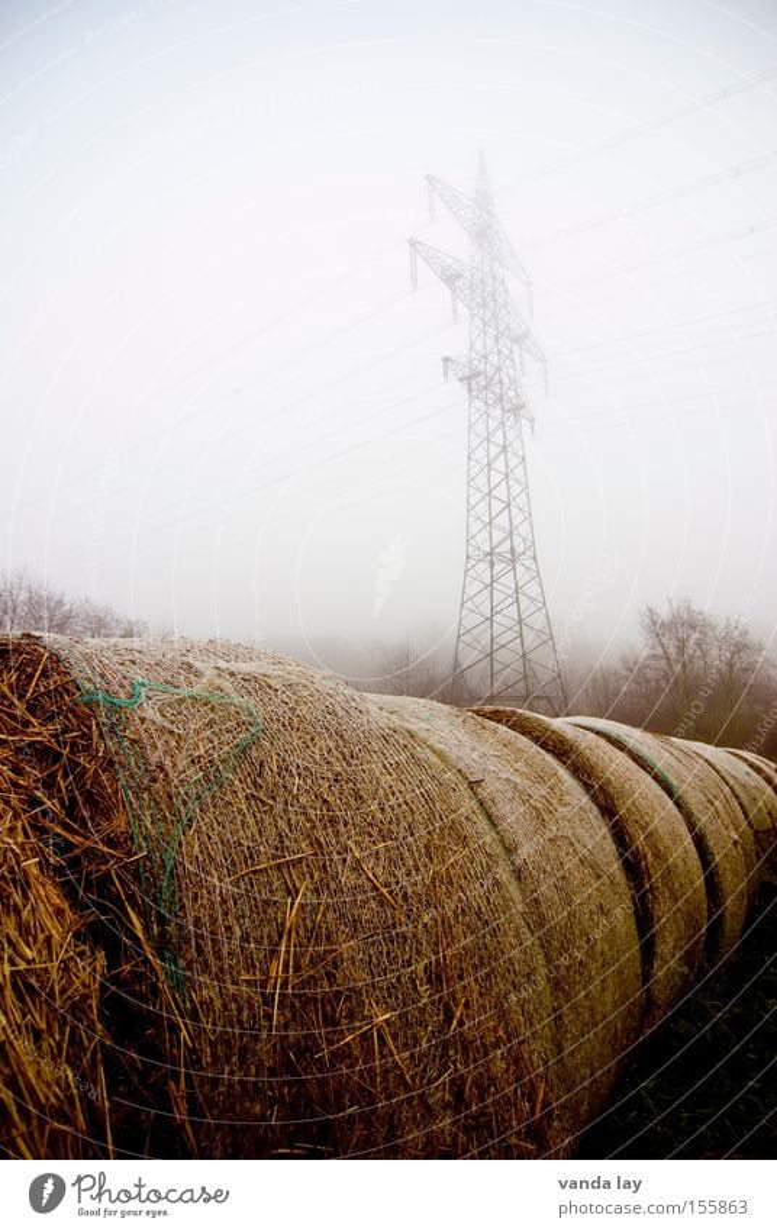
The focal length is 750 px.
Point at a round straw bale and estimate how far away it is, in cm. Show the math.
Position in the image: (554, 893)
Edges: (471, 715), (619, 1067)
Size in the image = sqrt((619 - 471)^2 + (1067 - 715)^2) = 382 px
Actual size: about 125.0 cm
Distance from the camera = focal length * actual size / size in the image = 750 * 125.0 / 382 = 245.4 cm
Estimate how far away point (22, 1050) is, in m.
1.439
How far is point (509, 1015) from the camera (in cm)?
197.7
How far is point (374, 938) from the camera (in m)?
1.829
